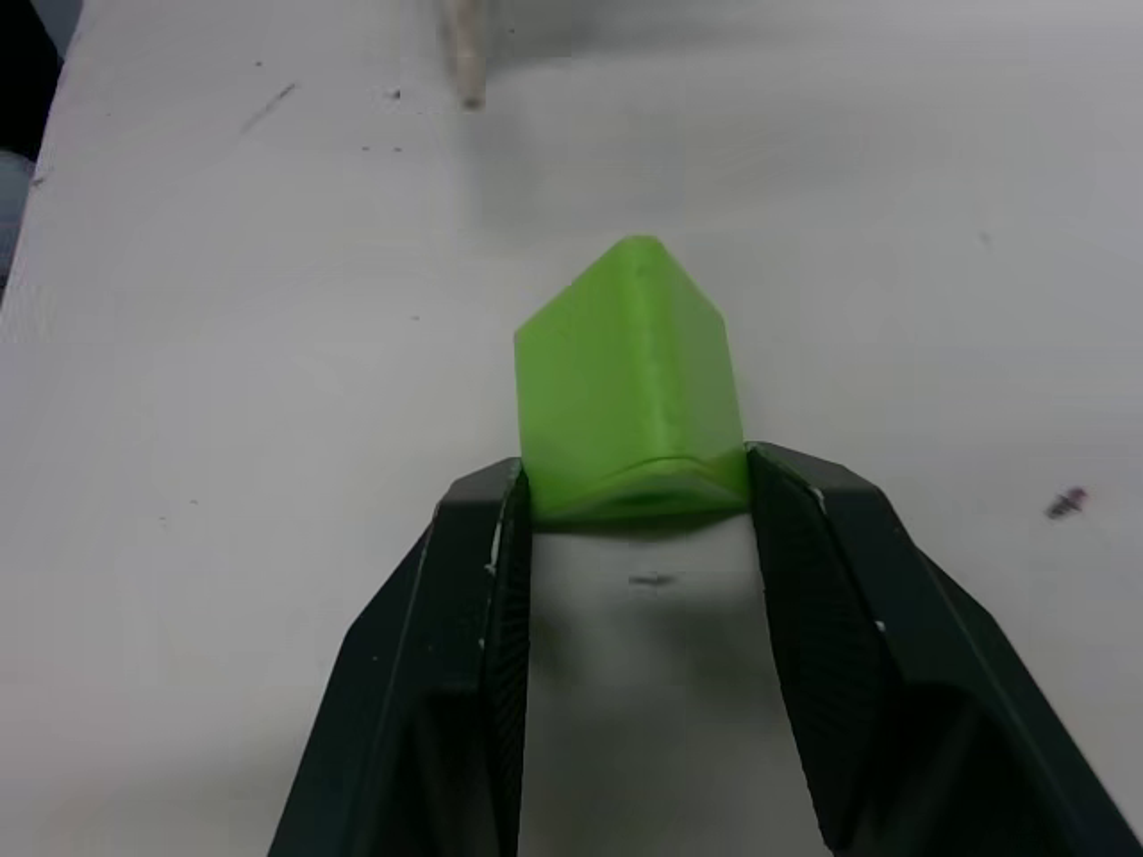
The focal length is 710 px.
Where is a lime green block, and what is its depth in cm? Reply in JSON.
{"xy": [625, 375], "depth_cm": 8.4}
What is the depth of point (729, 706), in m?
0.087
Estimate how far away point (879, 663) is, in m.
0.060
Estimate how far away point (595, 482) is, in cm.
8.3
